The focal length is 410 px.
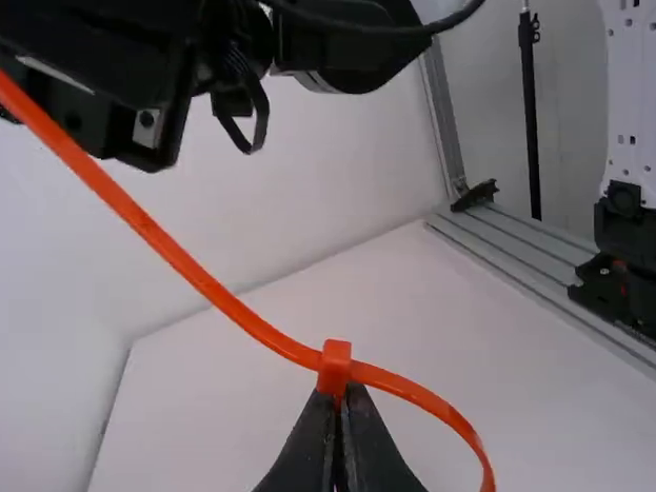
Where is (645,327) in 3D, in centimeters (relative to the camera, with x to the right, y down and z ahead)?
(33.6, 8.6, 42.1)

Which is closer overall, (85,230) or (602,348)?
(602,348)

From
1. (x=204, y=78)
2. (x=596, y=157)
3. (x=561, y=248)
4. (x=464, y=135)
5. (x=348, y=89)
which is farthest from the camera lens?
(x=596, y=157)

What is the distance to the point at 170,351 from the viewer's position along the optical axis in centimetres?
79.4

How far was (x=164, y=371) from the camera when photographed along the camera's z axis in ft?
2.424

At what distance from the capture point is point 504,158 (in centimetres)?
92.6

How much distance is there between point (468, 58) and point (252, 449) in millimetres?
819

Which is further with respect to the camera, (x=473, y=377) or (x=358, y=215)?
(x=358, y=215)

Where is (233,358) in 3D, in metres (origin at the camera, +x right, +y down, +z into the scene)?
(-0.162, 0.193, 0.702)

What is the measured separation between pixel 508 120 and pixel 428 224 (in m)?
0.296

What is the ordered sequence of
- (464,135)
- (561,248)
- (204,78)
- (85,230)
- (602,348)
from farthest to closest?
(464,135) > (85,230) > (561,248) > (602,348) > (204,78)

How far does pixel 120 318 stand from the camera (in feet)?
2.832

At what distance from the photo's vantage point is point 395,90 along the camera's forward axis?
838mm

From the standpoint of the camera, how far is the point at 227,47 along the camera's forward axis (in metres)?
0.175

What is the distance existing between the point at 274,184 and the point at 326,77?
636 millimetres

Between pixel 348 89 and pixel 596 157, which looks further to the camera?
pixel 596 157

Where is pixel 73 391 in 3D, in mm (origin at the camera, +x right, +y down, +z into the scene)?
(-394, 225, 635)

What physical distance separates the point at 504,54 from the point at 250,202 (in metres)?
0.619

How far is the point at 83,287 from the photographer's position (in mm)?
810

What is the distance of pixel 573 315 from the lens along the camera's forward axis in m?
0.517

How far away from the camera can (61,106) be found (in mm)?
153

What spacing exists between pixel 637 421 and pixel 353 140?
656mm

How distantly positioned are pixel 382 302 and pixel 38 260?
0.591 meters
